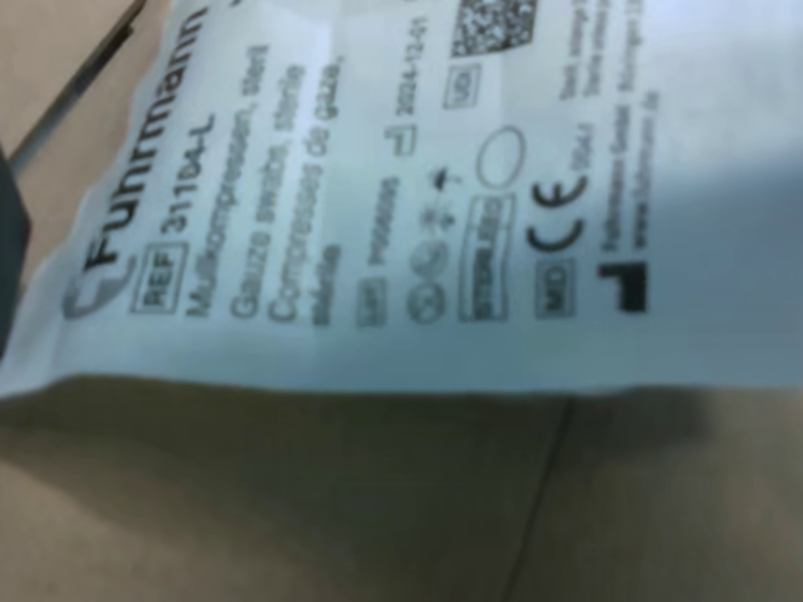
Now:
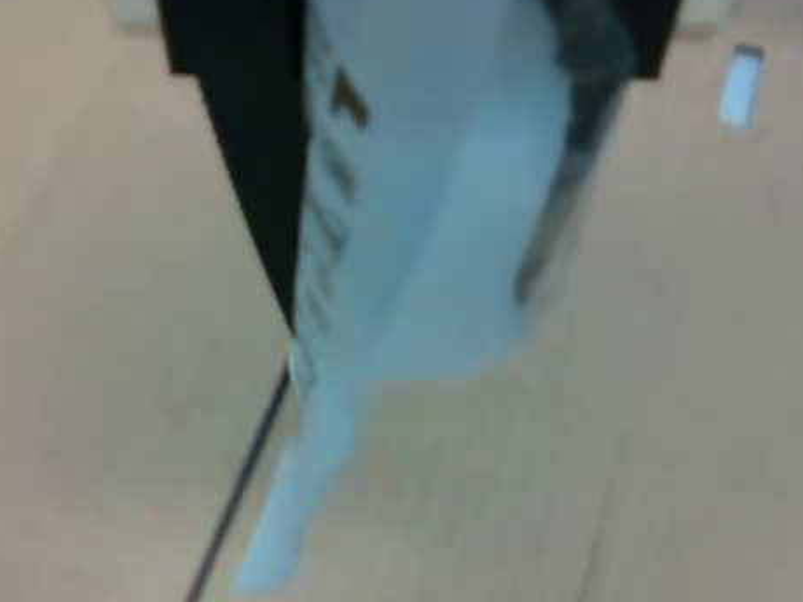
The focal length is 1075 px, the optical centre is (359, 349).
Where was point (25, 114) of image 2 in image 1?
out of view
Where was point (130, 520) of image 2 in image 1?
out of view
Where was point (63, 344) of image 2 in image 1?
out of view
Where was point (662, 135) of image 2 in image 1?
out of view
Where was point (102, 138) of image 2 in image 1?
out of view
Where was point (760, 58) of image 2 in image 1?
out of view
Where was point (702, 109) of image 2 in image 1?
out of view
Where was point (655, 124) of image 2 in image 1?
out of view
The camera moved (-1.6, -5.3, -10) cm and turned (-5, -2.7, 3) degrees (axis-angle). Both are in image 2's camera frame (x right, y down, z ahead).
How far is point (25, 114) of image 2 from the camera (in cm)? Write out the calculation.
Match in image 1: out of view, so can't triangulate
Depth ≈ 28.0 cm
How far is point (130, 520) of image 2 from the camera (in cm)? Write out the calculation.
Match in image 1: out of view, so can't triangulate
Depth ≈ 22.8 cm
